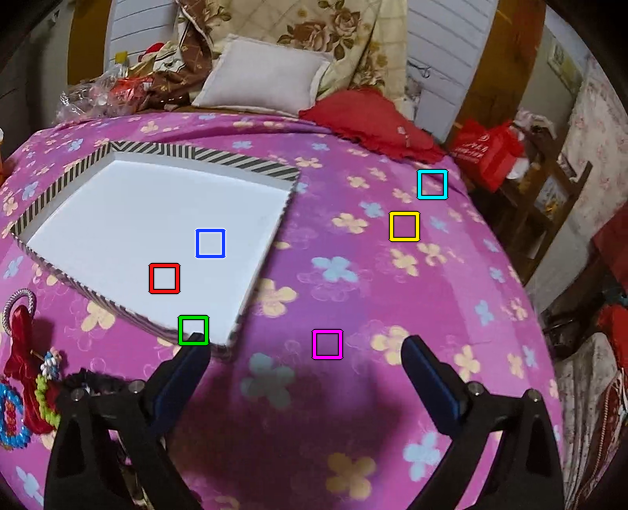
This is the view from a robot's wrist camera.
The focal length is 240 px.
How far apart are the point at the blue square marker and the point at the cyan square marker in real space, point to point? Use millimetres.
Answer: 479 millimeters.
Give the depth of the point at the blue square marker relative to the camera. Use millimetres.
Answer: 215 millimeters.
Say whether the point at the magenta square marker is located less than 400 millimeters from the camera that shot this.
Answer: Yes.
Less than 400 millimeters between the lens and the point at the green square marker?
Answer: Yes.
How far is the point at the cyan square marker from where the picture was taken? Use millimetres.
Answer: 459 millimeters.
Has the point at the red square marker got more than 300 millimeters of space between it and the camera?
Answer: No.
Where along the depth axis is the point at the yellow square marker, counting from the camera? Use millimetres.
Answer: 310 millimeters.
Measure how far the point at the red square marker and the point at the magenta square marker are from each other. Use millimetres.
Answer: 146 millimeters.
